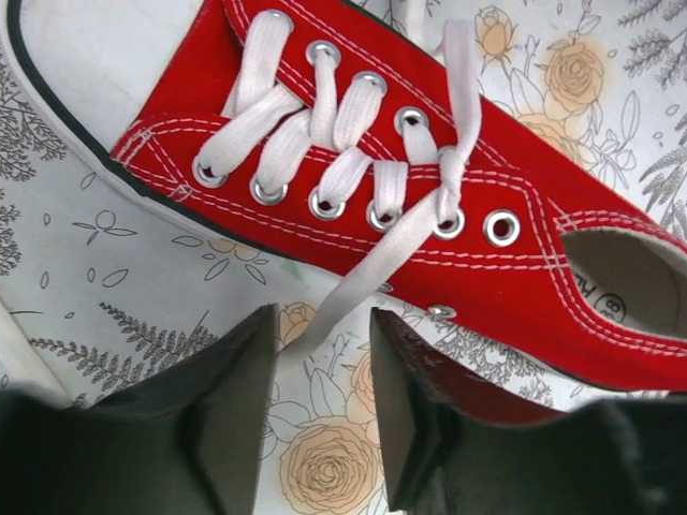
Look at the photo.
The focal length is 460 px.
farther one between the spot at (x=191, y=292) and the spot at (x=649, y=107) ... the spot at (x=649, y=107)
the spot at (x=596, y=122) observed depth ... 0.197 metres
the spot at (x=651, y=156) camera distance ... 0.203 metres
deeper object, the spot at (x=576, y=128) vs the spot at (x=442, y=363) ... the spot at (x=576, y=128)
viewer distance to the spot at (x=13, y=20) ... 0.114 metres
